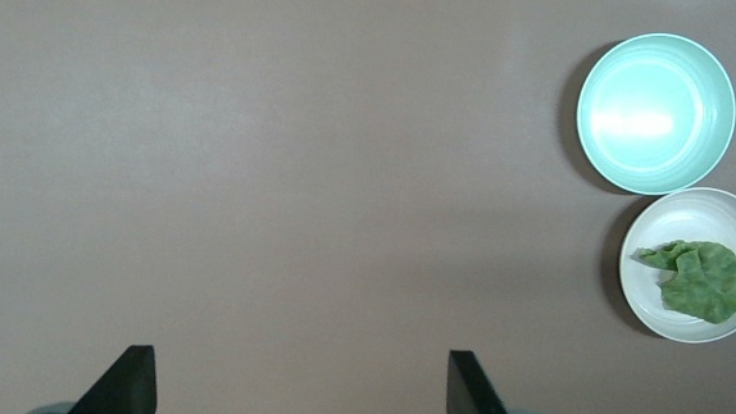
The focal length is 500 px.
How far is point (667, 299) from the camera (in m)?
0.640
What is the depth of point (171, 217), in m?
0.631
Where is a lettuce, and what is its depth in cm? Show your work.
Location: (695, 277)
Edge pixels: (688, 242), (688, 314)
Apparent span = 314 - 242 = 72 px
True span ≈ 9.5 cm
Distance = focal length × true span / apparent span = 500 × 9.5 / 72 = 66.0 cm
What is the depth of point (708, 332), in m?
0.635
